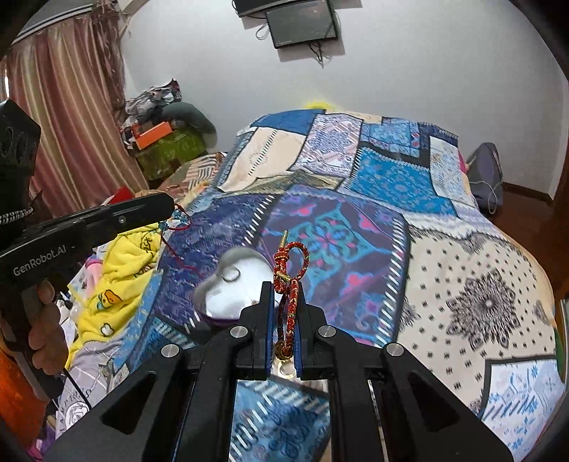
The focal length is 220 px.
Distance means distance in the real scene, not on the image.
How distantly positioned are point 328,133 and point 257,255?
21.70 inches

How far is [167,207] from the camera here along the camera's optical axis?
13.0cm

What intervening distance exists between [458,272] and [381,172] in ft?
1.29

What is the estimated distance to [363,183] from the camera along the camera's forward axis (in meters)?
0.47

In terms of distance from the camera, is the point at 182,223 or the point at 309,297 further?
the point at 182,223

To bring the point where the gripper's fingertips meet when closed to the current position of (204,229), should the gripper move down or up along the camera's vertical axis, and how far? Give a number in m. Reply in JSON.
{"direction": "up", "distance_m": 0.047}

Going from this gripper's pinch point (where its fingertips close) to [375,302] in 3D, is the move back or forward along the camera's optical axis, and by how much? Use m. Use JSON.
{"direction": "forward", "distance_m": 0.088}

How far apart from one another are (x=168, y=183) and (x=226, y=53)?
103.5cm

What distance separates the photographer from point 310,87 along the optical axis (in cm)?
118.4

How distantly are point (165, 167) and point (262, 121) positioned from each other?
3.738 ft

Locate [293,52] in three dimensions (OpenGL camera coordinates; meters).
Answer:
(0.103, 1.156, -1.032)

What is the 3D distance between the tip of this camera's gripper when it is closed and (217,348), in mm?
65

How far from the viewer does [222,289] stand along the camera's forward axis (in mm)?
241

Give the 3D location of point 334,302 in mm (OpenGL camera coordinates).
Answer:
(64, -75, -230)

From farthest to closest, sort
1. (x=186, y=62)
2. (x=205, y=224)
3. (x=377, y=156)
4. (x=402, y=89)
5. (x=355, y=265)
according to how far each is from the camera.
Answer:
(x=186, y=62) → (x=402, y=89) → (x=377, y=156) → (x=205, y=224) → (x=355, y=265)

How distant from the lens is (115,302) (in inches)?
16.31

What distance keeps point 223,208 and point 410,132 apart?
2.007 ft

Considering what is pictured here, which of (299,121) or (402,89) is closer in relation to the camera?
(299,121)

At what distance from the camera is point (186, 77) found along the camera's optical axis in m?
1.35

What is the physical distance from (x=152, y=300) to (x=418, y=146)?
2.507 ft

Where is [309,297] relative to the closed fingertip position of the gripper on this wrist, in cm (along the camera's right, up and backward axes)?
(3.6, -3.5, -11.3)

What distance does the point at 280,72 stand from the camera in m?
1.16

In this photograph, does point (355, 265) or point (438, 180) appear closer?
point (355, 265)

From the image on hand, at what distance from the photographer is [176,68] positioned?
129.5 cm

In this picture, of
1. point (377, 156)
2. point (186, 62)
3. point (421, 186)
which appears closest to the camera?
point (421, 186)

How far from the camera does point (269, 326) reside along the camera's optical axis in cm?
8.2

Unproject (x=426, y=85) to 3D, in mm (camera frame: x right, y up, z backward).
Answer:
(898, 902, -860)
